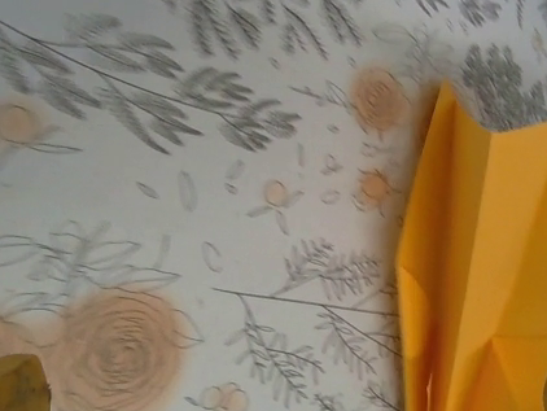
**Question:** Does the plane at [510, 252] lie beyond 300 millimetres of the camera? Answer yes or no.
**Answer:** no

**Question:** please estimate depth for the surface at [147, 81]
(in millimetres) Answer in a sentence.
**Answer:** Relative to the camera, the surface at [147, 81] sits at a depth of 166 millimetres.

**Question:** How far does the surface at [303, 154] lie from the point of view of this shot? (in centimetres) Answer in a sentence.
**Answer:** Relative to the camera, the surface at [303, 154] sits at a depth of 19.9 centimetres.

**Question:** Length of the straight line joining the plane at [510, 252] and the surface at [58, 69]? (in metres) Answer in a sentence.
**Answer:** The real-world distance between the plane at [510, 252] and the surface at [58, 69] is approximately 0.179 metres.

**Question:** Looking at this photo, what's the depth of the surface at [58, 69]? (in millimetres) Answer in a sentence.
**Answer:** The surface at [58, 69] has a depth from the camera of 152 millimetres.

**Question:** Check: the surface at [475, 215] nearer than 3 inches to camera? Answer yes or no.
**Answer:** no

